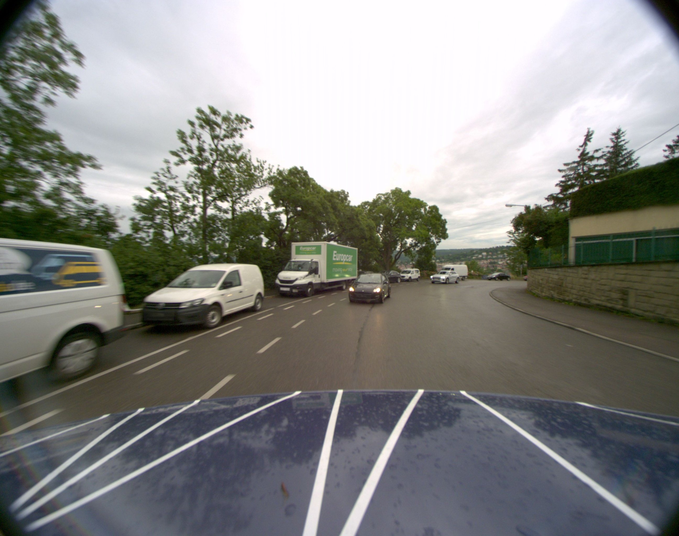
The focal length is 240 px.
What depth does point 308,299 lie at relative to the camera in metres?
13.5

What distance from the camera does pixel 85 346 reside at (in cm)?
365

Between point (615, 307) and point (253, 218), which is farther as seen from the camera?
point (253, 218)

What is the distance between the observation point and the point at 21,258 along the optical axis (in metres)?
2.98

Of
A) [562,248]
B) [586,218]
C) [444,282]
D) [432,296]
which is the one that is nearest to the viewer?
[586,218]

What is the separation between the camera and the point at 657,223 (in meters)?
9.72

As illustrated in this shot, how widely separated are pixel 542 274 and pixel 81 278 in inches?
762

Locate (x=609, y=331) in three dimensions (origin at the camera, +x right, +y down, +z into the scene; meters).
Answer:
(8.10, 1.83, 7.20)

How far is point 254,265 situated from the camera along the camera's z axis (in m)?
16.9

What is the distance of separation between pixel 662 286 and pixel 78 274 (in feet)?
44.5

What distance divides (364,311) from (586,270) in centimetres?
915

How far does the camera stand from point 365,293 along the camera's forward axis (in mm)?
11815

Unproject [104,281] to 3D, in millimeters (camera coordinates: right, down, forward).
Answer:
(-3934, 176, 3972)

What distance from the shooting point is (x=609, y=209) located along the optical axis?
11.2 metres

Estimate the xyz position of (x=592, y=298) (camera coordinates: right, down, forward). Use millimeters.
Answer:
(9923, 1096, 9409)

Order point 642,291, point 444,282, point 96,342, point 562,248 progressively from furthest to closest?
point 444,282 → point 562,248 → point 642,291 → point 96,342

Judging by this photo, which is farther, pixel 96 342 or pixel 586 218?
pixel 586 218

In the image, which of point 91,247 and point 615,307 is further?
point 615,307

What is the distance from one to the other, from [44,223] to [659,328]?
55.8 feet

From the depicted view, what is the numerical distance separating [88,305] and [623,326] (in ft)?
44.7

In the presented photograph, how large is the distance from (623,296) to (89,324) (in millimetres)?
14015

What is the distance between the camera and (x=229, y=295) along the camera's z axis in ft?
23.6

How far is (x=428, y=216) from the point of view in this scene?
107 ft
